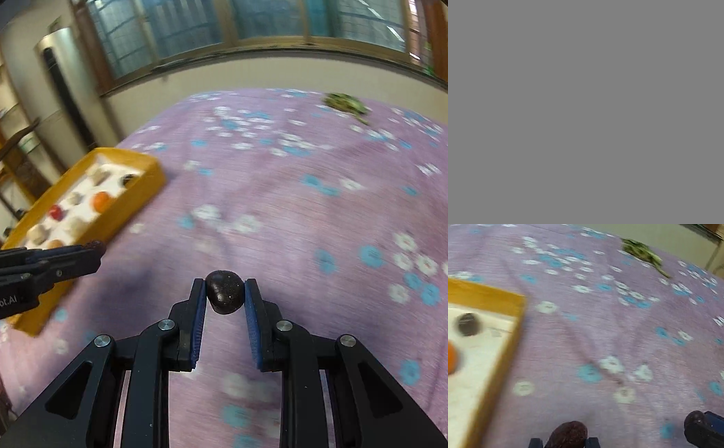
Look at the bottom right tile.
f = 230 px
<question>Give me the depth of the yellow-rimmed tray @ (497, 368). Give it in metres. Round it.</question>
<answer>Close to 0.17 metres.</answer>
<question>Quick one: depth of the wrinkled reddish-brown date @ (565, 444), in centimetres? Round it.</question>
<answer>11 centimetres from the camera.</answer>
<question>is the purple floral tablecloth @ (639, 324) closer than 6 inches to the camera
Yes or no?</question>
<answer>No.</answer>
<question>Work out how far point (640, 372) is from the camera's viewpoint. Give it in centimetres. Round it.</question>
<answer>I'd estimate 26 centimetres.</answer>
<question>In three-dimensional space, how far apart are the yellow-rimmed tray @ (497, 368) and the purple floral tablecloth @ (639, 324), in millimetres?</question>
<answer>That's roughly 216 millimetres.</answer>
